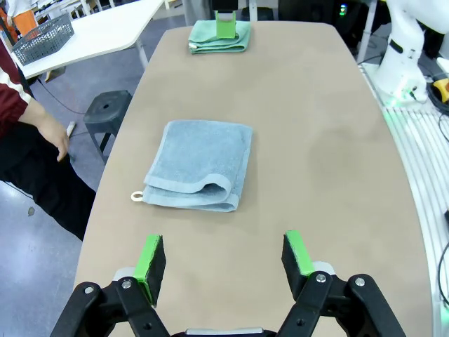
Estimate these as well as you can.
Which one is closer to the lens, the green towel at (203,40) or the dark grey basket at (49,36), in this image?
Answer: The green towel.
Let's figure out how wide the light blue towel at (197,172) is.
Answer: About 16.9 cm.
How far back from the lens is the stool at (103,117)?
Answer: About 128.1 cm.
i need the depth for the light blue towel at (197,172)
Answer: About 44.4 cm.
